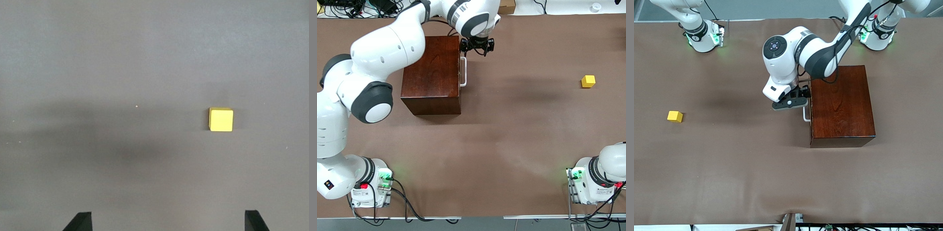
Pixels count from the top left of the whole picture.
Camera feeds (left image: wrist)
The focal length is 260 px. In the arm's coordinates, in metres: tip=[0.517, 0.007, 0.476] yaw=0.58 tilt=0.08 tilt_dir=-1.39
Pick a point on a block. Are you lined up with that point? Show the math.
Block: pixel (221, 119)
Where the gripper would land: (185, 108)
Error right in the picture ≈ 0.083 m
Error up in the picture ≈ -0.017 m
Picture right, in the arm's axes = (cos(yaw), sin(yaw)) = (cos(0.58), sin(0.58)) = (0.836, 0.548)
Picture up, in the arm's axes = (-sin(yaw), cos(yaw)) = (-0.548, 0.836)
Move = error right × picture right + error up × picture up = 0.083 × (0.836, 0.548) + (-0.017) × (-0.548, 0.836) = (0.079, 0.031) m
Goal = tip + move = (0.517, 0.007) + (0.079, 0.031) = (0.596, 0.038) m
Length of the move = √(0.079² + 0.031²) = 0.085 m
Lined up (within 0.02 m)? 0.085 ≥ 0.02, so no
